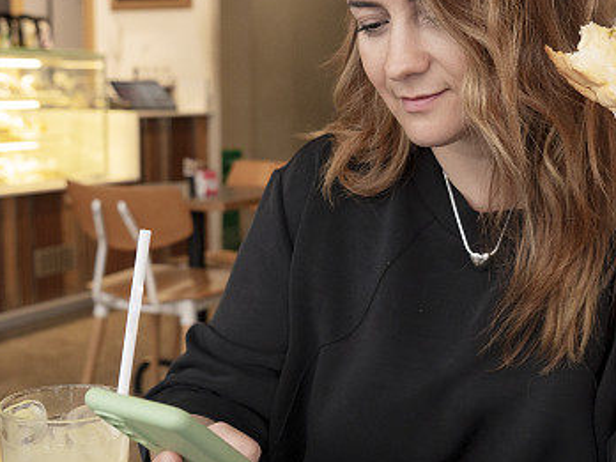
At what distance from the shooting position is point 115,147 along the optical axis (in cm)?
563

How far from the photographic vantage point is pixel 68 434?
806 millimetres

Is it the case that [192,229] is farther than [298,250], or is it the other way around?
[192,229]

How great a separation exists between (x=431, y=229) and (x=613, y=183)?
214 mm

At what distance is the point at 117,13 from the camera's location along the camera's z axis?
6.53 metres

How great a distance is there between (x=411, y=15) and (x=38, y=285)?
440 centimetres

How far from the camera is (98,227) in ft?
12.6

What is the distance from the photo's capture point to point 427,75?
3.33 feet

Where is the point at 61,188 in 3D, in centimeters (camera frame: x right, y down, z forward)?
(-126, -22, 517)

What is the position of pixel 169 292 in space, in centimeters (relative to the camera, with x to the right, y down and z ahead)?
(-50, 22, 361)

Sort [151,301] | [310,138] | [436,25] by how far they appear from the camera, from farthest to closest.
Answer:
1. [151,301]
2. [310,138]
3. [436,25]

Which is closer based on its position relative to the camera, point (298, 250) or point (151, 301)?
point (298, 250)

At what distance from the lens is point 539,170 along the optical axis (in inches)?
42.7

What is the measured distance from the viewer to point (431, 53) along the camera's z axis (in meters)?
1.01

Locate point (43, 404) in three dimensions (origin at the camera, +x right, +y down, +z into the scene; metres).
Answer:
(-0.22, 0.14, 0.84)

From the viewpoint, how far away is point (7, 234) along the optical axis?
4922mm

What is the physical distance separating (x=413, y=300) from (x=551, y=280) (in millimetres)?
162

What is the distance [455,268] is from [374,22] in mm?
289

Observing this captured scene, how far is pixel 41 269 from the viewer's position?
5129 millimetres

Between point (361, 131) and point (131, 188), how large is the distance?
9.00 feet

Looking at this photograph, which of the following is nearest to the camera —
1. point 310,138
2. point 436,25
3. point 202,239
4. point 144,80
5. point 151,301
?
point 436,25

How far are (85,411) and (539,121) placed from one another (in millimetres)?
578

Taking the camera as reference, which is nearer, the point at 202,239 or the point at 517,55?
the point at 517,55
